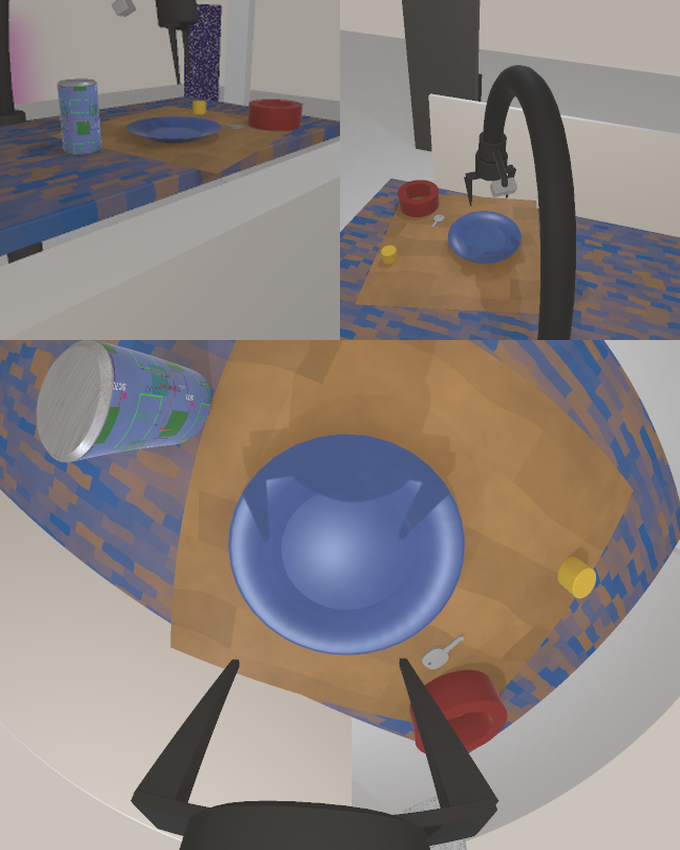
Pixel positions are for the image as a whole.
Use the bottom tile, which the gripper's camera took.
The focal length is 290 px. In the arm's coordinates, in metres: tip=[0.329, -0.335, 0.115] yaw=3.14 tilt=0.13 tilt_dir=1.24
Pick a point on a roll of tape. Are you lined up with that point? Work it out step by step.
Roll of tape: pixel (464, 699)
Where the gripper would land: (327, 580)
Error right in the picture: about 0.139 m
Error up in the picture: about -0.117 m
Picture right, in the arm's axes = (cos(yaw), sin(yaw)) = (cos(3.14), sin(3.14)) = (-1.000, 0.002)
Picture up, in the arm's axes = (-sin(yaw), cos(yaw)) = (-0.002, -1.000)
Move = error right * picture right + error up * picture up = 0.139 * (-1.000, 0.002) + (-0.117) * (-0.002, -1.000) = (-0.139, 0.117) m
New position = tip + move = (0.329, -0.335) + (-0.139, 0.117) = (0.190, -0.218) m
Distance to move = sqrt((-0.139)^2 + 0.117^2) = 0.182 m
Lined up (within 0.02 m)? 0.182 >= 0.02, so no
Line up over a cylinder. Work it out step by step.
Cylinder: pixel (577, 577)
Where the gripper would land: (327, 580)
Error right in the picture: about 0.239 m
Error up in the picture: about 0.020 m
Picture right, in the arm's axes = (cos(yaw), sin(yaw)) = (cos(3.14), sin(3.14)) = (-1.000, 0.002)
Picture up, in the arm's axes = (-sin(yaw), cos(yaw)) = (-0.002, -1.000)
Move = error right * picture right + error up * picture up = 0.239 * (-1.000, 0.002) + 0.020 * (-0.002, -1.000) = (-0.239, -0.020) m
New position = tip + move = (0.329, -0.335) + (-0.239, -0.020) = (0.090, -0.355) m
Distance to move = sqrt((-0.239)^2 + (-0.020)^2) = 0.240 m
Already lined up (within 0.02 m)? 0.240 >= 0.02, so no
